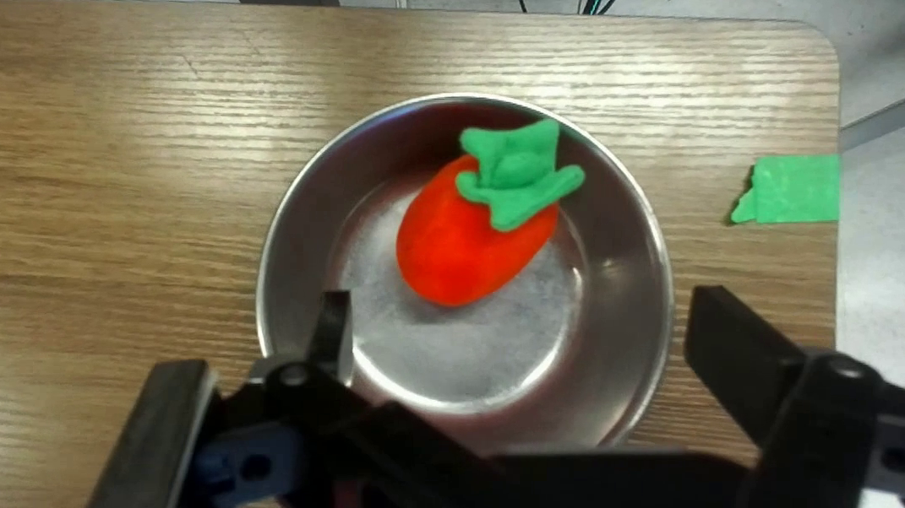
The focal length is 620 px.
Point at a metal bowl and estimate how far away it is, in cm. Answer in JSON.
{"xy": [526, 368], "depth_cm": 22.4}
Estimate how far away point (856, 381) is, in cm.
11.2
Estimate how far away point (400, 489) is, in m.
0.082
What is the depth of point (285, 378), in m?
0.112
